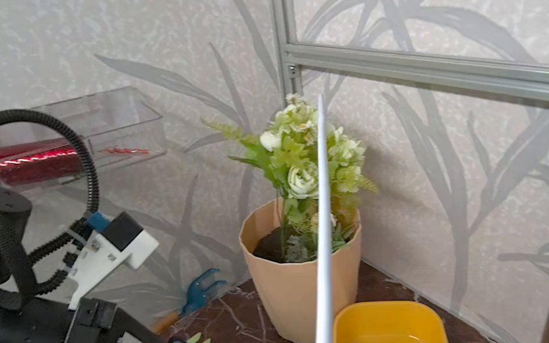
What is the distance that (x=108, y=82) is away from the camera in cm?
65.5

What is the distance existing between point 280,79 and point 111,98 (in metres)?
0.325

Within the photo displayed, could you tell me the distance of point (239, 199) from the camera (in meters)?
0.842

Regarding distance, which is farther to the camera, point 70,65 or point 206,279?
point 206,279

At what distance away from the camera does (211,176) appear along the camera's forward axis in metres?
0.791

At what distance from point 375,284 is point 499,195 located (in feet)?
0.974

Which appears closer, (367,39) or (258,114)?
(367,39)

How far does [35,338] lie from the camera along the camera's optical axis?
12.10 inches

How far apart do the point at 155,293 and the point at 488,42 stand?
692 millimetres

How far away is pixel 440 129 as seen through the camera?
586 mm

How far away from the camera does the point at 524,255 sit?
53.0cm

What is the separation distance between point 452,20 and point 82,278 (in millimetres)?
516

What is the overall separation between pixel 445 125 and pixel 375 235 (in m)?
0.275

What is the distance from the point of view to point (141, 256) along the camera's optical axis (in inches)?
14.56

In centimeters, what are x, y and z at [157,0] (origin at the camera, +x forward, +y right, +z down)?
(67.0, -17.9, -24.3)

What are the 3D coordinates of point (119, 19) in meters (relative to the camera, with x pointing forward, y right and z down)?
(0.646, -0.229, -0.207)

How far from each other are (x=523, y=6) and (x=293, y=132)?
0.311 meters

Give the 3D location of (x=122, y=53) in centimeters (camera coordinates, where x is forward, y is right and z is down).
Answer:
(65.7, -23.2, -16.4)

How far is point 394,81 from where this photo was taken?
62.8cm

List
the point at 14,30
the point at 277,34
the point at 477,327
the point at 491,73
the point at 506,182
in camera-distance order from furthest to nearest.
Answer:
the point at 277,34 > the point at 477,327 > the point at 14,30 > the point at 506,182 > the point at 491,73

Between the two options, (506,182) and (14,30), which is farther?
(14,30)

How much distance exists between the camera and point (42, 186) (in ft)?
1.772

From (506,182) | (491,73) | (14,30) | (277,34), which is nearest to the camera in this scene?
(491,73)
